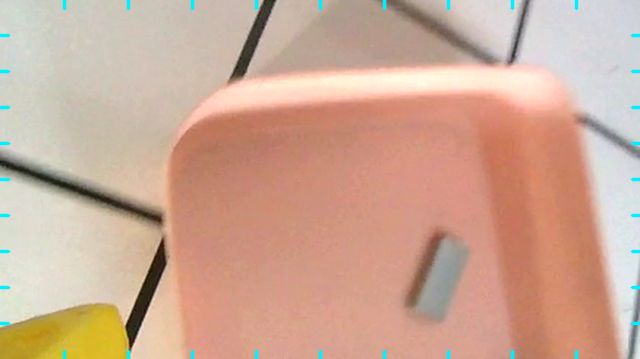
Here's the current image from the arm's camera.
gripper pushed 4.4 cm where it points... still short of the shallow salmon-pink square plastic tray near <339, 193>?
yes

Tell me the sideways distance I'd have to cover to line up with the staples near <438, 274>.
right by 1.8 cm

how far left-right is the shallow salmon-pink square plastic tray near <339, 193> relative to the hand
left by 1.5 cm

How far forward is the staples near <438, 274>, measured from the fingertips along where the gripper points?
8.6 cm

